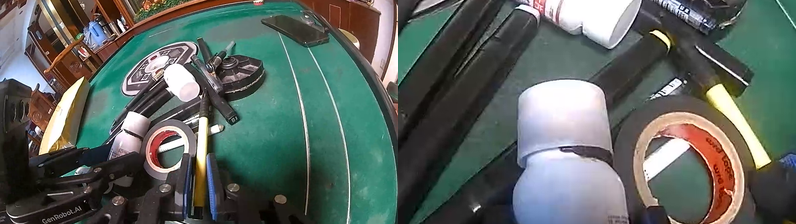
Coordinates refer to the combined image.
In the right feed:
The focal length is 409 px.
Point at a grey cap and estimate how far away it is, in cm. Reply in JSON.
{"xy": [561, 118], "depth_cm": 11.9}
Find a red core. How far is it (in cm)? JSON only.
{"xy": [687, 171], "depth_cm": 16.5}
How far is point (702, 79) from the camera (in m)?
0.18
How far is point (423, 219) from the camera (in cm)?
13.7
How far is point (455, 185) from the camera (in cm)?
14.8
